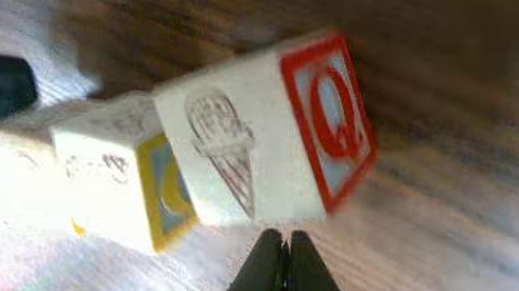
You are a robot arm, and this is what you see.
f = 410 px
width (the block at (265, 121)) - 40 mm.
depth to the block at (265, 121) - 70 mm.
